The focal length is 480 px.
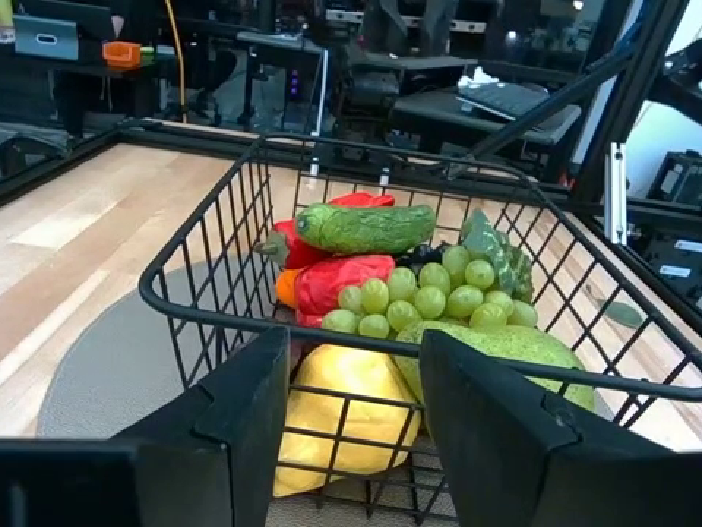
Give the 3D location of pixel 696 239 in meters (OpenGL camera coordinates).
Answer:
(0.529, 0.037, -0.763)

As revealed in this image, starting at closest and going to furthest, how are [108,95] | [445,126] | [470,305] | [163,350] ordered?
[470,305], [163,350], [445,126], [108,95]

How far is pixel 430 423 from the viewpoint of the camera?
98 mm

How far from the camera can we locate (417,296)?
29.6cm

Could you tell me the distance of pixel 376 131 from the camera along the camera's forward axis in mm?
700

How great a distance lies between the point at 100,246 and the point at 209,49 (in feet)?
8.659

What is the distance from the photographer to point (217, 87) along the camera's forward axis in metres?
2.795

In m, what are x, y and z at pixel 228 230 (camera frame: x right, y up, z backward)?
(-0.146, 0.039, -0.556)

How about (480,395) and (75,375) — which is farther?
(75,375)

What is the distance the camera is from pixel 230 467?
58 millimetres

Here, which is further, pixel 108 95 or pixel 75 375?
pixel 108 95

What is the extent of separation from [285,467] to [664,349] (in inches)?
16.17

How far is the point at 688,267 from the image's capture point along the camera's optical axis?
783 mm

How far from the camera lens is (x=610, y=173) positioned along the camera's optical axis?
0.711 metres

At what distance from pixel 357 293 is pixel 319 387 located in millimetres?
75

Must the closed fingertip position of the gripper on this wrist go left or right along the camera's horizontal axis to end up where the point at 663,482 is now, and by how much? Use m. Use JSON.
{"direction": "right", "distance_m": 0.026}

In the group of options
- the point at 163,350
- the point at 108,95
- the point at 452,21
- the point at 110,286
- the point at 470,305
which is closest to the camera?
the point at 470,305

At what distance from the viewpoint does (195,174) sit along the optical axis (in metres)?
0.711

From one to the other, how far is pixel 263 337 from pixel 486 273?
0.220 m

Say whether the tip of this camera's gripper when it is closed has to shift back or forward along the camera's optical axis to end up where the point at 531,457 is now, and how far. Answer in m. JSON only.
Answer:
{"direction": "back", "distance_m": 0.047}

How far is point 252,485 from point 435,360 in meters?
0.042

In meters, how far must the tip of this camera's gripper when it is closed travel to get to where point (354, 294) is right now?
0.194

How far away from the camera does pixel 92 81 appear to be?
2005mm

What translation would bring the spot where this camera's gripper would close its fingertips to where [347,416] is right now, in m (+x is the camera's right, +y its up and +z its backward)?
(-0.004, -0.059, -0.134)

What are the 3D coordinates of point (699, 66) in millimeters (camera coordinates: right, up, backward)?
(491, 278, -706)

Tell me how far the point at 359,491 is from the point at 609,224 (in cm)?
58.6

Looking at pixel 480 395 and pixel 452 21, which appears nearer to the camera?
pixel 480 395
